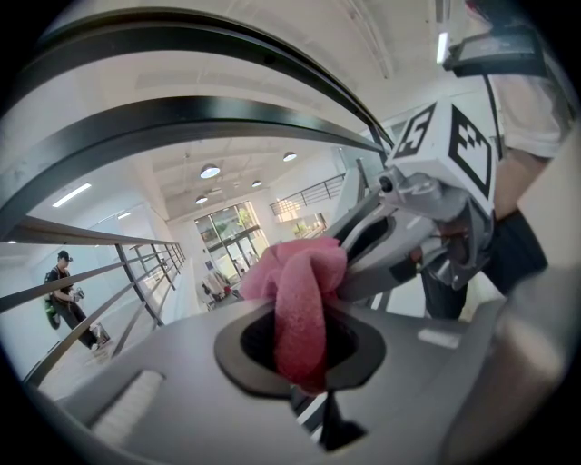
the spot at pixel (209, 258) to the spot at pixel (181, 295) straight line (m): 5.24
the spot at pixel (214, 205) z-depth (m): 6.22
nearest to cam (the spot at pixel (254, 192)|the spot at pixel (213, 257)): spot at pixel (213, 257)
viewer distance to the spot at pixel (181, 295) (m): 1.46
